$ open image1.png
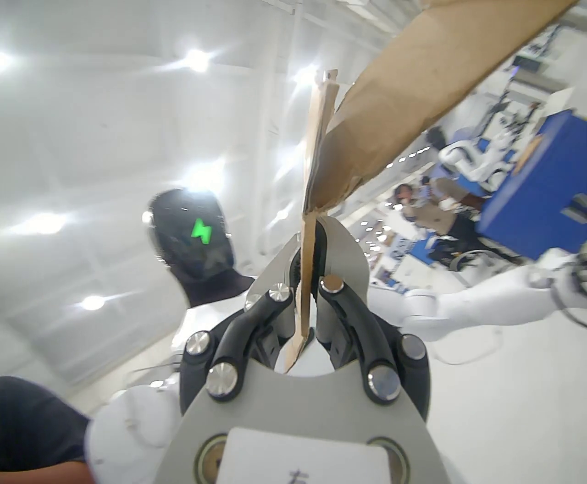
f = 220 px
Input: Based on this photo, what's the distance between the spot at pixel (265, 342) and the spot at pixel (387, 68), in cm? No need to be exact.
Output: 11 cm
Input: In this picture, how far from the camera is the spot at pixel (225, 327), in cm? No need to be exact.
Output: 8 cm
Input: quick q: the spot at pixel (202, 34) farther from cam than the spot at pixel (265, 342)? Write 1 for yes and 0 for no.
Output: 1
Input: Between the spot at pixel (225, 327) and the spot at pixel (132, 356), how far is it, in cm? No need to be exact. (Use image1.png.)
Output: 638 cm
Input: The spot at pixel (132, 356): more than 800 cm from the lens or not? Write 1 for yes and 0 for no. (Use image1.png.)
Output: 0
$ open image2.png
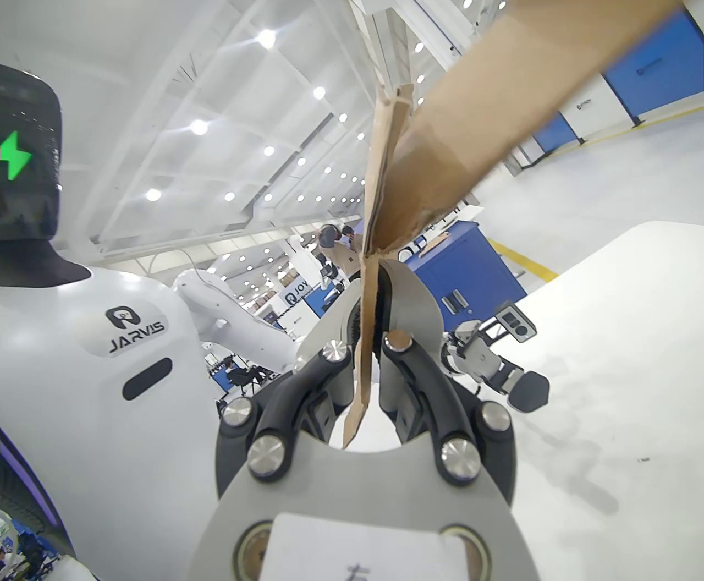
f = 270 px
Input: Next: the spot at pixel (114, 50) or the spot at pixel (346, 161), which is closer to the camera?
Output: The spot at pixel (114, 50)
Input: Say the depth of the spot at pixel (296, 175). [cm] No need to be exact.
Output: 607 cm
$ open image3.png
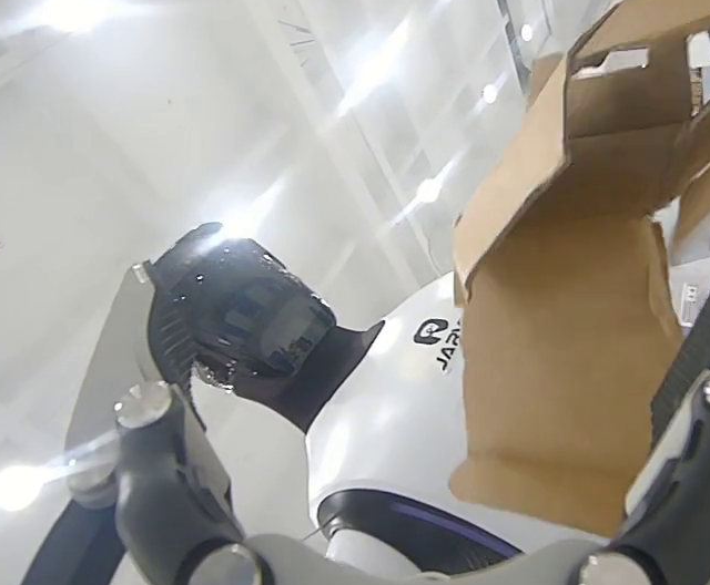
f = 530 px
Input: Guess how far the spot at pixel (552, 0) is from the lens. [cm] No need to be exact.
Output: 609 cm
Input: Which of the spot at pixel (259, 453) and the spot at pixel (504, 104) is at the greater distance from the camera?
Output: The spot at pixel (504, 104)
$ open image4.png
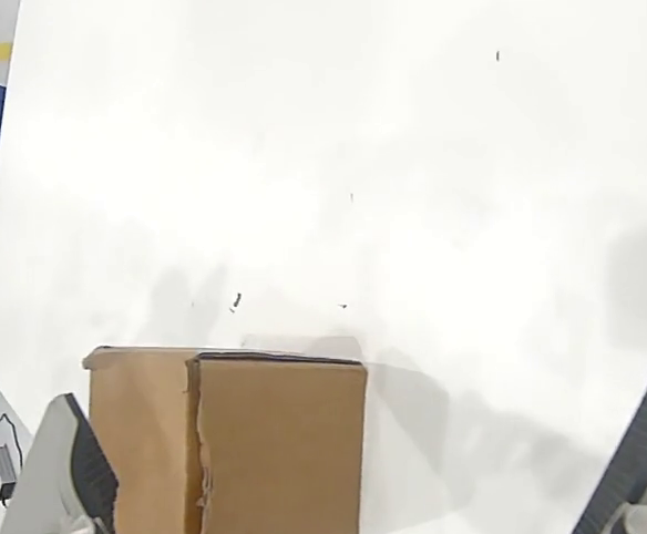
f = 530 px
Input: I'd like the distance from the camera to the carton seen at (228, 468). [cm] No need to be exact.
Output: 17 cm
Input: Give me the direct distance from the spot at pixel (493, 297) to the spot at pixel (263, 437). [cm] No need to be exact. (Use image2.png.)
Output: 142 cm
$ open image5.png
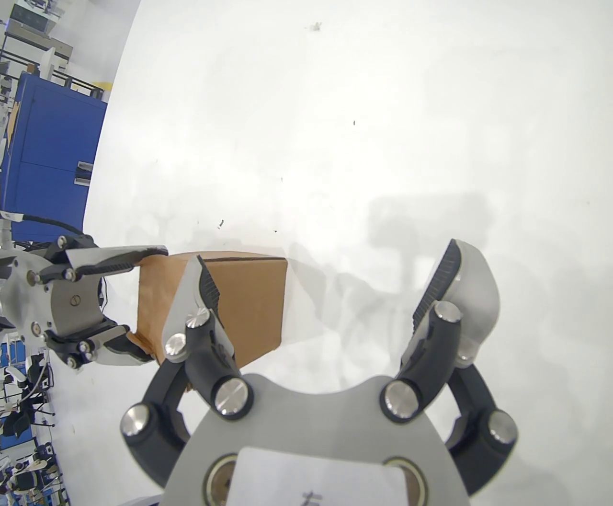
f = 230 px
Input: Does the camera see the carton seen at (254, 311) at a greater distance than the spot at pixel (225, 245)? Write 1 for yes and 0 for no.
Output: 0
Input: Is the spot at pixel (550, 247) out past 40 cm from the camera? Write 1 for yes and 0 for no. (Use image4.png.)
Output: 0
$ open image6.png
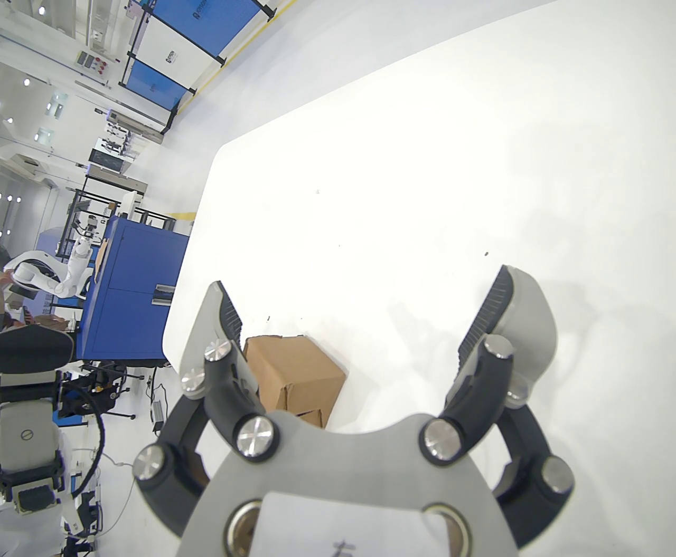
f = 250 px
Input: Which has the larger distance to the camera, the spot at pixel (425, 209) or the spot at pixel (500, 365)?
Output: The spot at pixel (425, 209)
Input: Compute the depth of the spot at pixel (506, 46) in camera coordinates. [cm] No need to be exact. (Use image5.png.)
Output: 13 cm
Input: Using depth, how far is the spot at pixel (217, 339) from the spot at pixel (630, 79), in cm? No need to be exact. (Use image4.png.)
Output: 22 cm
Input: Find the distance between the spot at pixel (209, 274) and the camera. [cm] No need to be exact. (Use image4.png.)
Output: 30 cm
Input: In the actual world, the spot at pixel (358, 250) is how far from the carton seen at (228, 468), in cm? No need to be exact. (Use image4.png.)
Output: 11 cm
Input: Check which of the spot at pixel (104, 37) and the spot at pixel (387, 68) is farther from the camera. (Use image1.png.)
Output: The spot at pixel (104, 37)
